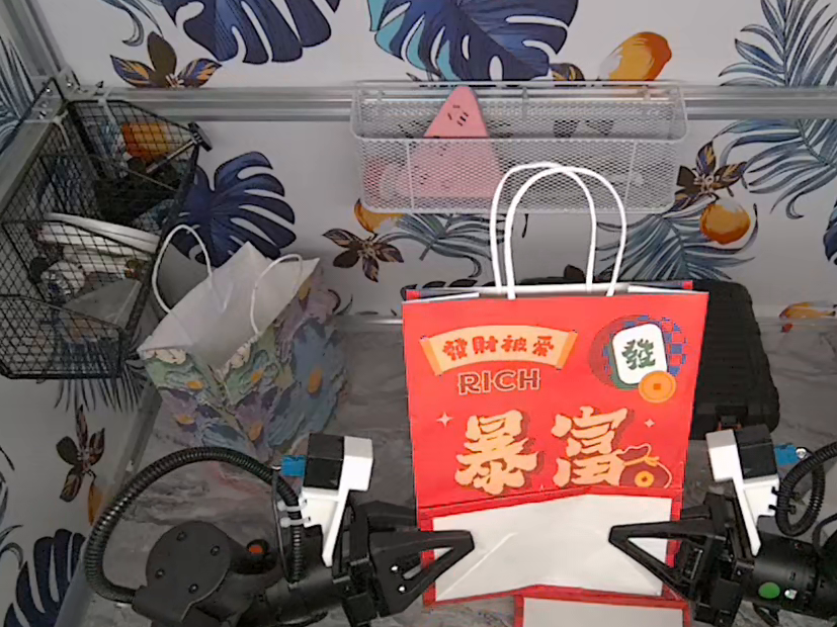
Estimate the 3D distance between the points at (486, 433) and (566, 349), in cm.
8.8
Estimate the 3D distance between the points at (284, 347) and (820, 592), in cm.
65.3
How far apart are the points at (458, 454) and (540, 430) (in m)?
0.064
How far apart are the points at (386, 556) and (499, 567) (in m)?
0.103
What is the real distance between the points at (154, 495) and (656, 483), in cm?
74.6
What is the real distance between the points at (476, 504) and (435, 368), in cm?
11.4
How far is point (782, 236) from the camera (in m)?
1.143
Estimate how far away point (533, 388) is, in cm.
54.7
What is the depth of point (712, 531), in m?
0.574
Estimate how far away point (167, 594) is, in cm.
49.0
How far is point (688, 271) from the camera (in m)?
1.207
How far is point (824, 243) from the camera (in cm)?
115.8
